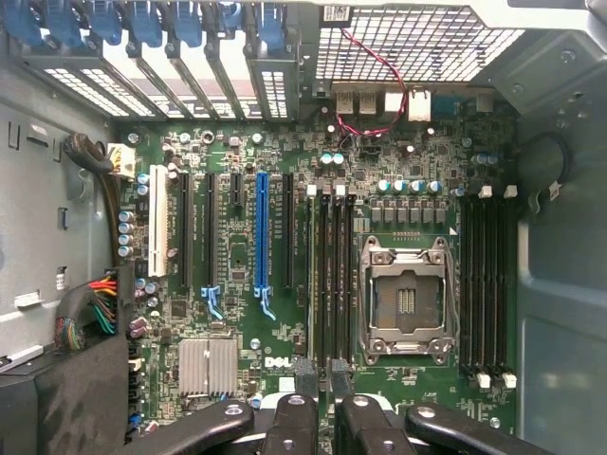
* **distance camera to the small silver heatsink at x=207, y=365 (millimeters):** 295
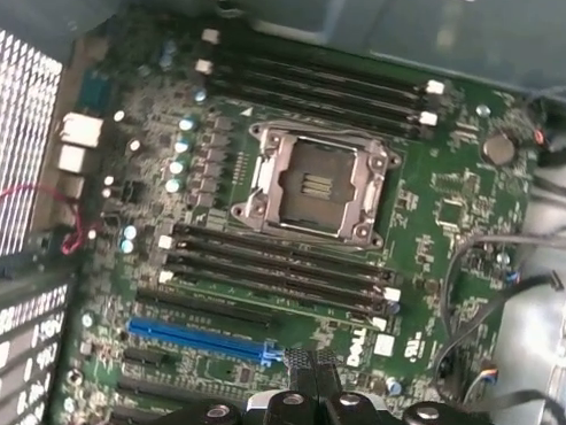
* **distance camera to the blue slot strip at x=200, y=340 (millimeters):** 301
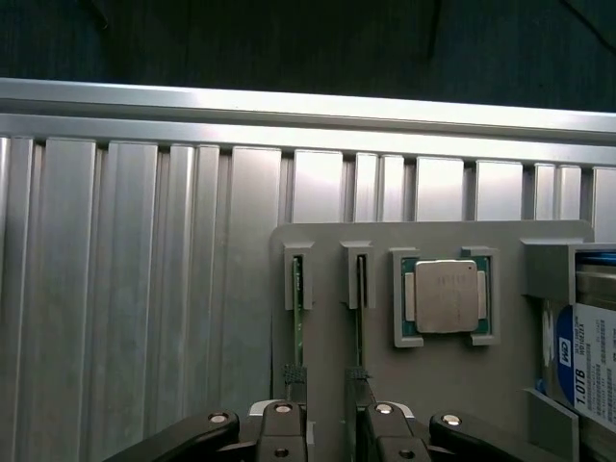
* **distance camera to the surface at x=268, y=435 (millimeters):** 92
